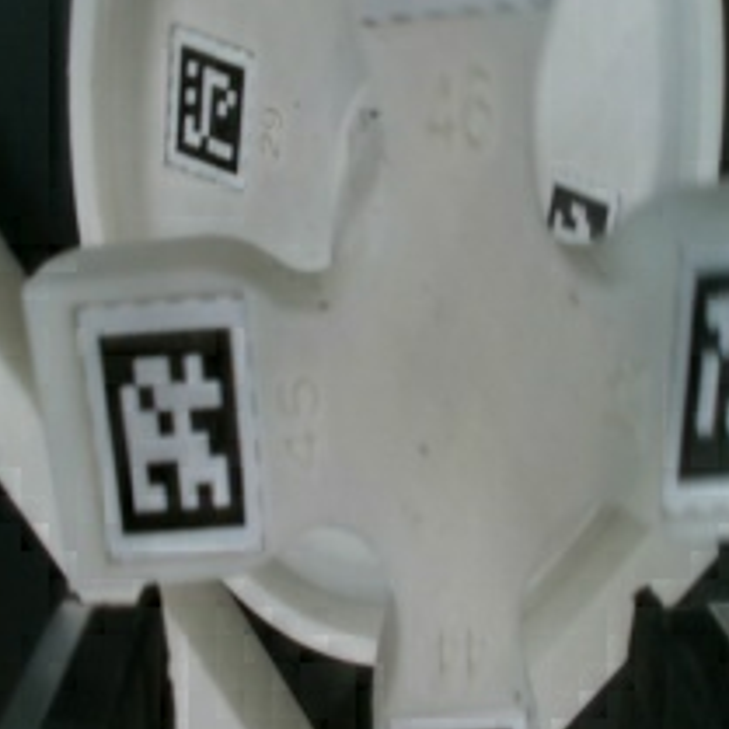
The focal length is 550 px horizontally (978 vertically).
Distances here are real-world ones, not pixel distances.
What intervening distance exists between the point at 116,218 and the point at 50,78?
0.114ft

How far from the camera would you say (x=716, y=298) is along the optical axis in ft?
0.276

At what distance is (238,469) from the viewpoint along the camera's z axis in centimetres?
8.8

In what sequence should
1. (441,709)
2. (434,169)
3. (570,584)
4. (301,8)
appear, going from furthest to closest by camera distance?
(570,584) → (301,8) → (441,709) → (434,169)

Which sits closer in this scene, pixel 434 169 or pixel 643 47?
pixel 434 169

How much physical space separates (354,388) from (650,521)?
0.167ft

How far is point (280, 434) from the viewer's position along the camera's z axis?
0.284 ft

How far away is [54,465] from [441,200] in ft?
0.210

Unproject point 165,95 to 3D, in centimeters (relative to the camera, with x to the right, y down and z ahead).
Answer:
(-6.5, -4.9, 17.9)

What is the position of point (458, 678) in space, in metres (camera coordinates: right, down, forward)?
(0.017, 0.031, 0.098)

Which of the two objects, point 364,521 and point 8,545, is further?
point 8,545

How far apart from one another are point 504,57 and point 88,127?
140 millimetres

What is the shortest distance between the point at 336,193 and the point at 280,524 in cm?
10.8

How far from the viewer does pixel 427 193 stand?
0.259 ft

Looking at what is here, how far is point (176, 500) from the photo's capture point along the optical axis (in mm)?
89

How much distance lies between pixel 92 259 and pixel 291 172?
0.104 meters

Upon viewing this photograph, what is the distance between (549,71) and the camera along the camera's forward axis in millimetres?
182

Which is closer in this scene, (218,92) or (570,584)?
(218,92)

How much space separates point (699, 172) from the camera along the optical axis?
7.02 inches

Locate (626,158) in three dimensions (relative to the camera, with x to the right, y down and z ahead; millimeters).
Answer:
(89, -39, 188)

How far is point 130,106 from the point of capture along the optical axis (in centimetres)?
17.8

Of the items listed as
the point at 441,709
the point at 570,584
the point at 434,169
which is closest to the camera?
the point at 434,169

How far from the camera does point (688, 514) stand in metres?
0.092
